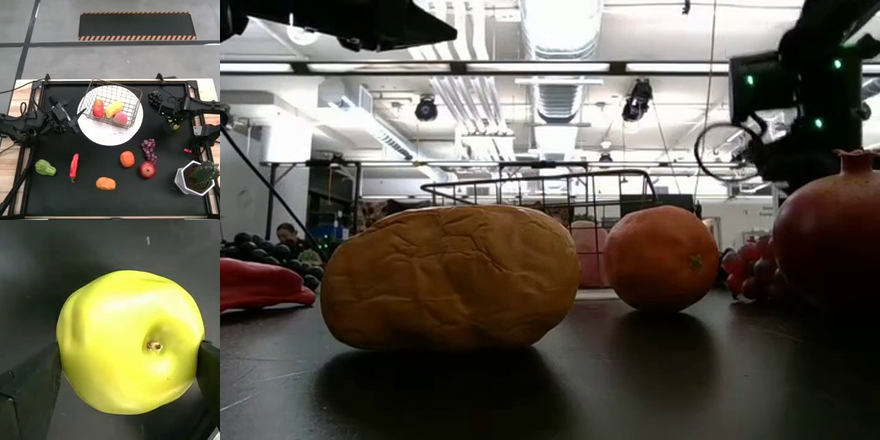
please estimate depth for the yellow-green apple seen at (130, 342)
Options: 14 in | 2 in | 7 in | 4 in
4 in
